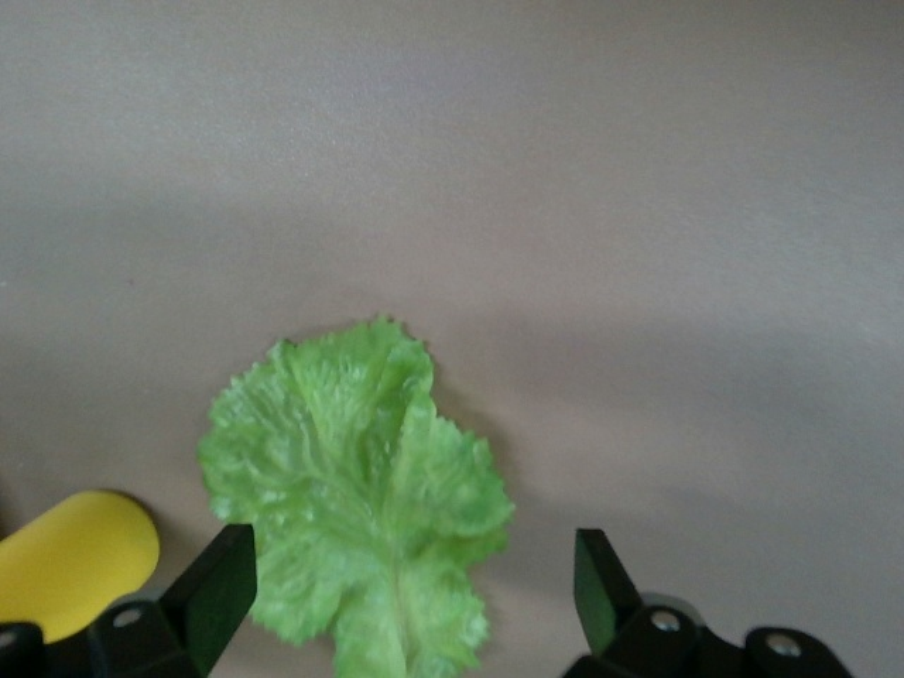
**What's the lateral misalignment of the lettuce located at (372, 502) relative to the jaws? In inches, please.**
Left by 0.8 in

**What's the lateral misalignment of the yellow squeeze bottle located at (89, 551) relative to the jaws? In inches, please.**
Left by 4.8 in

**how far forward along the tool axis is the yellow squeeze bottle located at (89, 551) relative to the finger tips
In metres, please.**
0.030 m

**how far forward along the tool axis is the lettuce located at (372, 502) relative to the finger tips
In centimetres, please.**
4.0 cm

